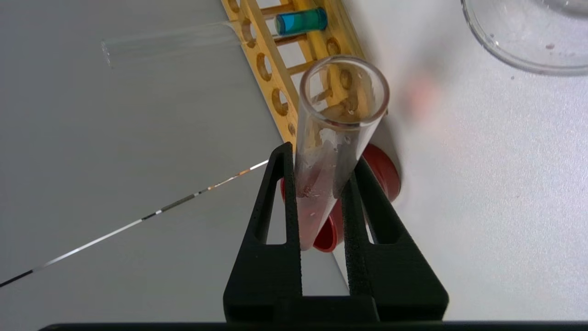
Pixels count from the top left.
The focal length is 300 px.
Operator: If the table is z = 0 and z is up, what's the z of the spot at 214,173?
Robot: approx. 4.6 inches
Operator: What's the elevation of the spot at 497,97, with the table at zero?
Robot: approx. 0.0 inches
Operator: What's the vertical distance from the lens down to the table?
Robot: approx. 7.7 inches
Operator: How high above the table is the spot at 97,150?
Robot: approx. 9.1 inches
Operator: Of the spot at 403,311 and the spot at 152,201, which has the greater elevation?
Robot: the spot at 152,201
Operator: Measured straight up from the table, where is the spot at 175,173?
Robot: approx. 6.4 inches
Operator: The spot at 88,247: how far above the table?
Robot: approx. 11.2 inches
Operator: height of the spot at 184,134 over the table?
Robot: approx. 5.2 inches
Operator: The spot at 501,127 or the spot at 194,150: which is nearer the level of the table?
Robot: the spot at 501,127
